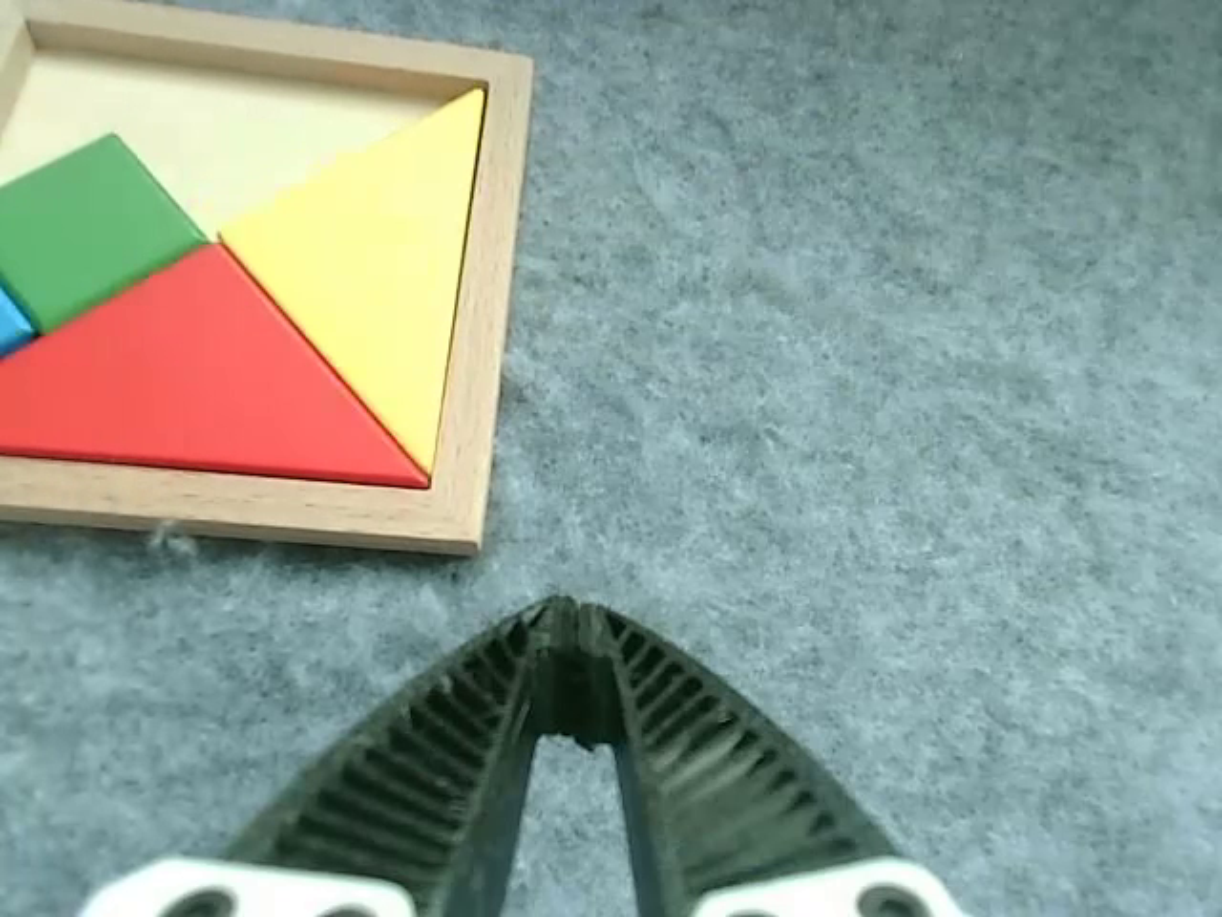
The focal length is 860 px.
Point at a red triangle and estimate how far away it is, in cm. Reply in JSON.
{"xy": [184, 373], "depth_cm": 16.2}
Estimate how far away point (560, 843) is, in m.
0.15
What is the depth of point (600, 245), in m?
0.20
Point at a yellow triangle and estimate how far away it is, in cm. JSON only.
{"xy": [354, 249], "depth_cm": 17.8}
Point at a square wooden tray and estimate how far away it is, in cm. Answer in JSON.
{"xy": [214, 77], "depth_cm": 19.8}
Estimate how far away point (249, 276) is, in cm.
17.2
